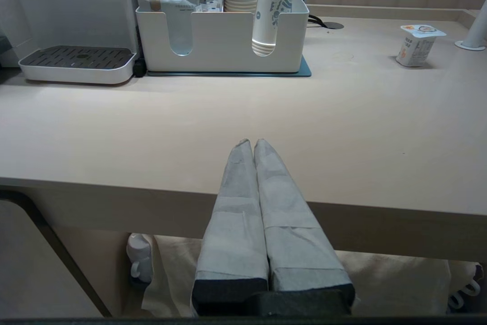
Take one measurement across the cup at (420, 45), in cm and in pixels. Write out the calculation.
Physical size ≈ 7.8 cm
Edge pixels: (417, 66), (424, 24)
Size in pixels = √((424 − 417)² + (66 − 24)²) = 43 px
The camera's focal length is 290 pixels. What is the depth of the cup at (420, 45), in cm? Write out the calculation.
Depth = focal length × physical size ÷ size in pixels = 290 × 7.8 ÷ 43 = 52.6 cm
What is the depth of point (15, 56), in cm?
53.3
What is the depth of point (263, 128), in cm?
41.5
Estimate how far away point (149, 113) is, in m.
0.44
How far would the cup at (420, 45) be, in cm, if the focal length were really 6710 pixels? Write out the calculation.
Depth = focal length × physical size ÷ size in pixels = 6710 × 7.8 ÷ 43 = 1217.2 cm
